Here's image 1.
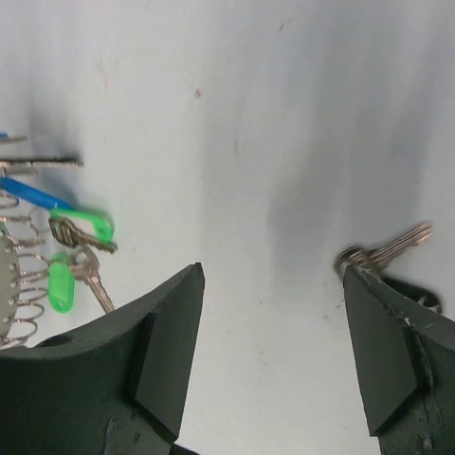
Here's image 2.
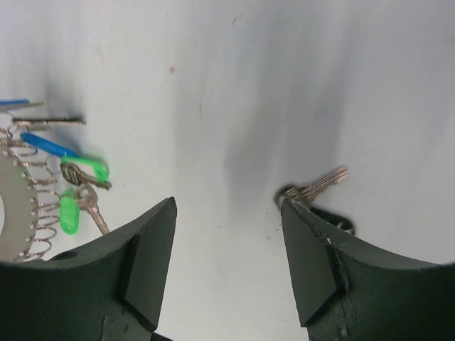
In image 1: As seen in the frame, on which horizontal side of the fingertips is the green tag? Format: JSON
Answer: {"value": "left"}
